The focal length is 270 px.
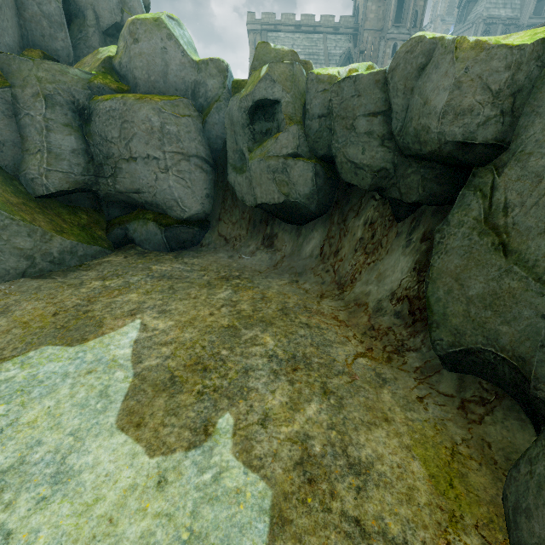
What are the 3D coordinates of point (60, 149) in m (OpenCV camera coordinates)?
(-7.86, -4.57, 10.12)

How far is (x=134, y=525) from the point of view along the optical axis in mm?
3338

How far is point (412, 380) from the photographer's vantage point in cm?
550

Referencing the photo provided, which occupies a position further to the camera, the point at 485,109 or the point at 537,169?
the point at 485,109

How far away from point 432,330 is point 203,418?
15.2 feet

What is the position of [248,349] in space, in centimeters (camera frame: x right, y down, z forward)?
(-56, 178, 628)

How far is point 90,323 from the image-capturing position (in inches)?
279

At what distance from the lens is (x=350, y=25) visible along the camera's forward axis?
41938 mm

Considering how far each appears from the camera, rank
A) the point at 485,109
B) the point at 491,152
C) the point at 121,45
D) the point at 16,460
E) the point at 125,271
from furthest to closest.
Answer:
the point at 121,45
the point at 125,271
the point at 491,152
the point at 485,109
the point at 16,460

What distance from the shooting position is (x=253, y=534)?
329 centimetres

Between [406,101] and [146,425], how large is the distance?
804 centimetres

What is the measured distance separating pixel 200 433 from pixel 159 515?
3.69ft

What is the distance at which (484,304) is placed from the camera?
181 inches

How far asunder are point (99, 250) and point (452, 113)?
12.1 m

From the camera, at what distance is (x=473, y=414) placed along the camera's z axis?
470 cm

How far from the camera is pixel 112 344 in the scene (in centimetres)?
634

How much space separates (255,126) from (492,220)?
7873mm

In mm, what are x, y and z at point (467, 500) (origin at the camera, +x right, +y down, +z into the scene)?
(2601, 3045, 3643)

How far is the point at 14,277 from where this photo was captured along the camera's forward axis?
9.16 meters

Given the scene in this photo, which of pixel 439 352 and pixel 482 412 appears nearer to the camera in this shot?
pixel 482 412

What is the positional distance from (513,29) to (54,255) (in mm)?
71976

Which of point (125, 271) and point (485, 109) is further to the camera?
point (125, 271)

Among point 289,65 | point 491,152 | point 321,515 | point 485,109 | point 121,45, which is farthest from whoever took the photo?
point 121,45
